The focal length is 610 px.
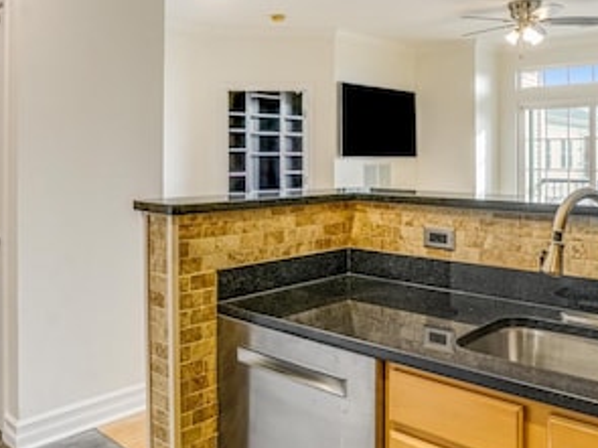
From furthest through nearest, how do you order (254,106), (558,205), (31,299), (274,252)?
1. (254,106)
2. (31,299)
3. (274,252)
4. (558,205)

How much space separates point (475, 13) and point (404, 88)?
1.92 m

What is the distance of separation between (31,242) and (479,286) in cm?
201

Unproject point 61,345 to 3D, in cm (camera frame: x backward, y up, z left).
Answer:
(-301, -56, 112)

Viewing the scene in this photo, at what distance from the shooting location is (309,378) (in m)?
1.66

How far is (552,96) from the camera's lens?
7.40m

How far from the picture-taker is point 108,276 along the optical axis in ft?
10.3

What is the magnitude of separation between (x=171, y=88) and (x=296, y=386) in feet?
17.5

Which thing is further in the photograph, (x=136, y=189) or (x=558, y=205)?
(x=136, y=189)

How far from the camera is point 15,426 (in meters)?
2.90

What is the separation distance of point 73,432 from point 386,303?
193 cm

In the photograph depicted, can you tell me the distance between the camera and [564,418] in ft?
4.02

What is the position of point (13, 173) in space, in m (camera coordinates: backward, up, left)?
(-2.80, 0.24, 1.29)

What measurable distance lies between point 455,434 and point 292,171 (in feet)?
18.7

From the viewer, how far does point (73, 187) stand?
296cm

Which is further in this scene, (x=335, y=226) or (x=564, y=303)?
(x=335, y=226)

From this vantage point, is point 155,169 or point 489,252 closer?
point 489,252

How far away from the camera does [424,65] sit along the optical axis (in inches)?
304

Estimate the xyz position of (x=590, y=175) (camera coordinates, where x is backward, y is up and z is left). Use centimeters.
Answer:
(-726, 61, -358)

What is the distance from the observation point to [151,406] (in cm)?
193

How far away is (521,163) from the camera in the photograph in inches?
304

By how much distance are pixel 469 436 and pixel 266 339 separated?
614 mm

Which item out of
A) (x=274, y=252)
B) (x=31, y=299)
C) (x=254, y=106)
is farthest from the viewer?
(x=254, y=106)
